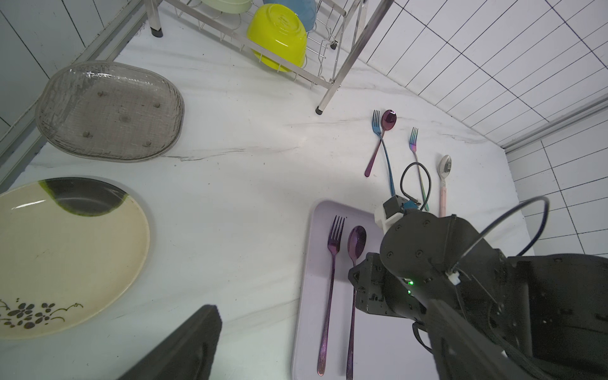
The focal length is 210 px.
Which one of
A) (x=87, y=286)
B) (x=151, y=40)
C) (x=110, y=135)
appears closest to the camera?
(x=87, y=286)

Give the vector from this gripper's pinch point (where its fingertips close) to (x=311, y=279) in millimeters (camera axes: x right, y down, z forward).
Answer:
(2, 81, 240)

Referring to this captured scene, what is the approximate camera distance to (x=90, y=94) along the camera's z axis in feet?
0.939

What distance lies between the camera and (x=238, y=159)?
1.148 ft

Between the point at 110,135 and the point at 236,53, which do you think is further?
the point at 236,53

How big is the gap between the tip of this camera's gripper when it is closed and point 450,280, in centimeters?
12.3

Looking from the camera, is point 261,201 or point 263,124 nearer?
point 261,201

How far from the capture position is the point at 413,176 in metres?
0.528

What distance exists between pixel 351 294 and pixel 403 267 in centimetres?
20.0

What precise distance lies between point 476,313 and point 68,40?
22.58 inches

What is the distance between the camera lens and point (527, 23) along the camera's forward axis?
0.485 m

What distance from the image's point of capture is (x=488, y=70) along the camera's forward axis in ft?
1.914

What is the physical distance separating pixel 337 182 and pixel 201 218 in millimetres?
246

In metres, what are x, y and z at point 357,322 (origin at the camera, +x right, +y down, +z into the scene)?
(0.077, 0.200, 0.344)

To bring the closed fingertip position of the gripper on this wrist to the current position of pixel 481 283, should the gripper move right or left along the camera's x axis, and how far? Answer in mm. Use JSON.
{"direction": "right", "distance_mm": 125}

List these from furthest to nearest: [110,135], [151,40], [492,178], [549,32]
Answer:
[492,178] > [549,32] > [151,40] > [110,135]

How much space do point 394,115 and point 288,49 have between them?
0.967 ft

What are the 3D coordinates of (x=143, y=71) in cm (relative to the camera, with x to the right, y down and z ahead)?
(-24.6, -16.4, 31.3)

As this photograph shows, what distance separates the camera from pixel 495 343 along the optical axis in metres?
0.138

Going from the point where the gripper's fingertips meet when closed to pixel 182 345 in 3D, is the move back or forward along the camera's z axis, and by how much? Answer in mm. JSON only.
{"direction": "back", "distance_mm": 19}

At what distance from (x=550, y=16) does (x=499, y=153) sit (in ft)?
1.432

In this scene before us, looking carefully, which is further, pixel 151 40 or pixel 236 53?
pixel 236 53

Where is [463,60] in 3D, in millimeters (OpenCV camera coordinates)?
(415, -326, 574)

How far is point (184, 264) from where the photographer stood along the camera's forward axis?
0.895 feet

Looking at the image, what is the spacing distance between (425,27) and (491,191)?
0.501 metres

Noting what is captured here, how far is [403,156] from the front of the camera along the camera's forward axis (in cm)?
54.0

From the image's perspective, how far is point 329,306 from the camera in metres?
0.329
